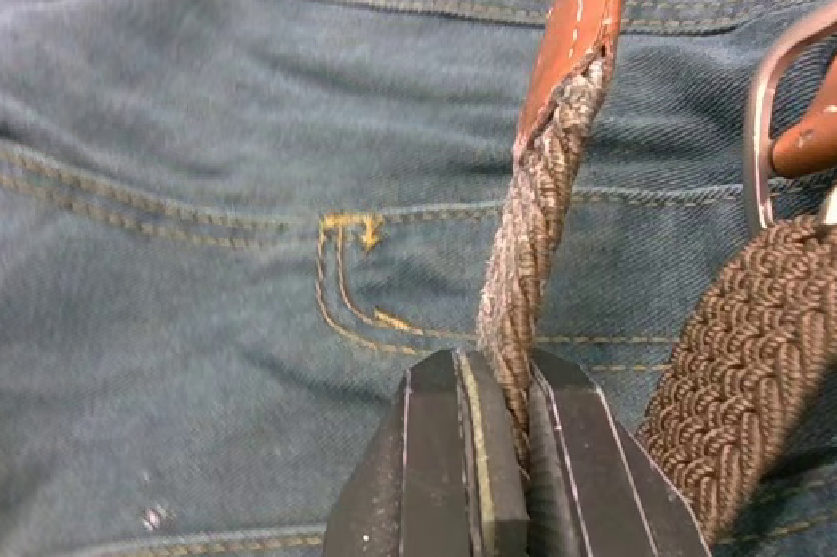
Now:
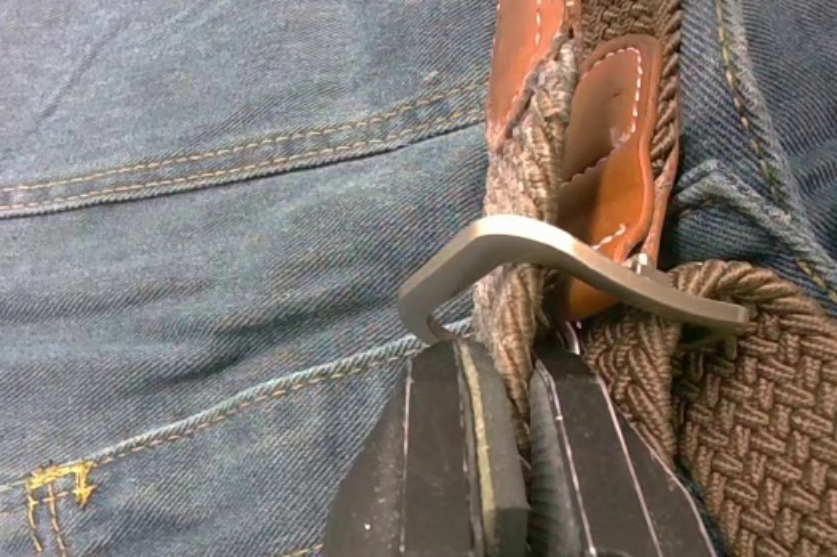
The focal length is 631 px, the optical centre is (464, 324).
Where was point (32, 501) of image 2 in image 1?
[330, 232]
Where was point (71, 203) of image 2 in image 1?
[415, 6]
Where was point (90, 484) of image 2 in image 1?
[378, 234]
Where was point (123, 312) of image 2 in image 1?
[444, 106]
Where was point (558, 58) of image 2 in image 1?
moved
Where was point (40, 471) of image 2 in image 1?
[341, 211]
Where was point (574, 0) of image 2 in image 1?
moved
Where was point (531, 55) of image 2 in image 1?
moved
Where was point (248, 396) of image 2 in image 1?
hidden
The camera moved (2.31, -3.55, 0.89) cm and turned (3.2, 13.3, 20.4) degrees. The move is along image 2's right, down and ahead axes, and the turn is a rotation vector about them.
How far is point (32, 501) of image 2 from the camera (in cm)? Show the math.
Same point in image 1: (330, 232)
Lens distortion: small
Corrected for the turn = (330, 232) rotated by (-3.2, -13.3, -20.4) degrees = (150, 345)
Shift in y = 345 - 501 = -156 px
Pixels from centre = 345 - 324 = 21 px
Depth = (focal length * move down - pixels from centre * move ahead) / shift = (631 * (-3.55) - 21 * 0.89) / (-156) = (-2240.05 - 18.69) / (-156) = -2258.74 / (-156) = 14.5 cm
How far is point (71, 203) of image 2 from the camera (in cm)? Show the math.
Same point in image 1: (415, 6)
Lens distortion: small
Corrected for the turn = (415, 6) rotated by (-3.2, -13.3, -20.4) degrees = (160, 94)
Shift in y = 94 - 203 = -109 px
Pixels from centre = 94 - 324 = -230 px
Depth = (focal length * move down - pixels from centre * move ahead) / shift = (631 * (-3.55) - (-230) * 0.89) / (-109) = (-2240.05 - (-204.7)) / (-109) = -2035.35 / (-109) = 18.7 cm
